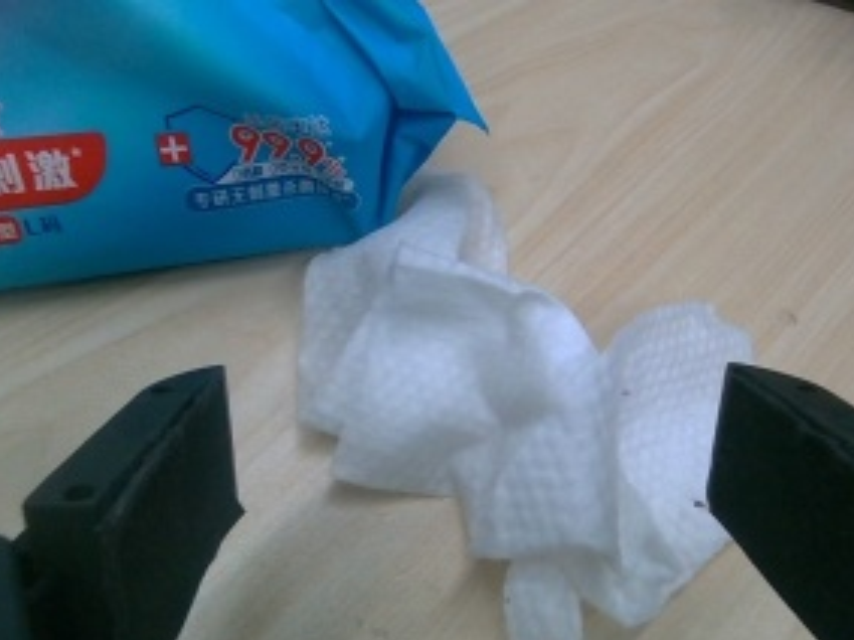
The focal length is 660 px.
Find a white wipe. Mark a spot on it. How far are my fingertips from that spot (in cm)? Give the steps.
Where the fingertips would meet: pixel (463, 406), depth: about 11.4 cm
White wipe: pixel (475, 406), depth: about 14.3 cm
Ahead = object depth - fingertip depth = 14.3 - 11.4 = 2.9 cm
Right of the fingertips: about 0.5 cm
Down from the fingertips: about 0.2 cm
Distance = sqrt(ahead^2 + right^2 + down^2) = sqrt(2.9^2 + 0.5^2 + 0.2^2) = 2.9 cm
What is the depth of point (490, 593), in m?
0.141
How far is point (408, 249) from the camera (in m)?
0.133
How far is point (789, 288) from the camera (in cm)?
19.7
